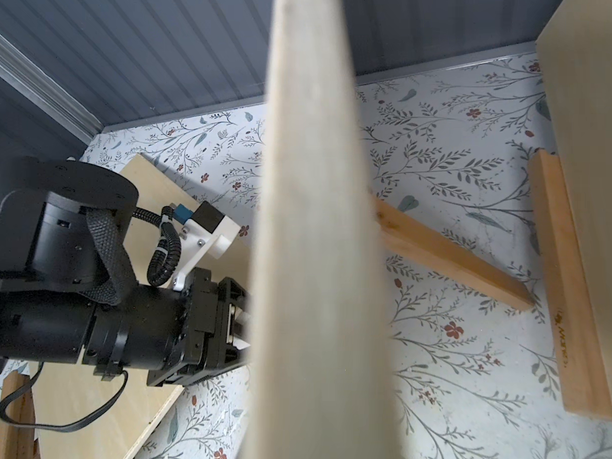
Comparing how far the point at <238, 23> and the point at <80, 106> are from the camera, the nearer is the point at <238, 23>.
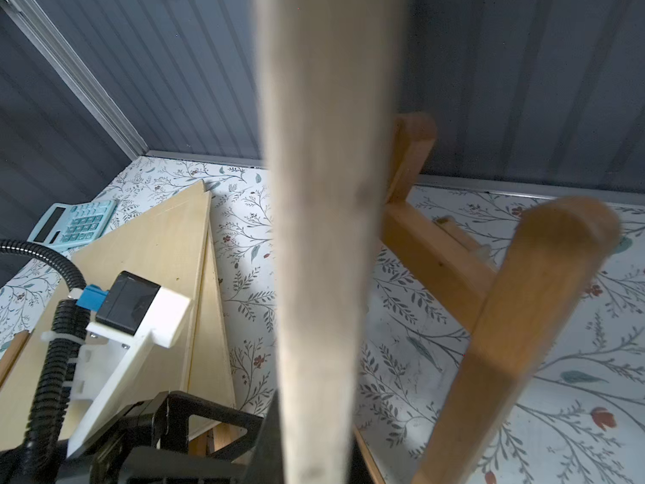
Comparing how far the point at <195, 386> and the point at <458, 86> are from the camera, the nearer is the point at <195, 386>.
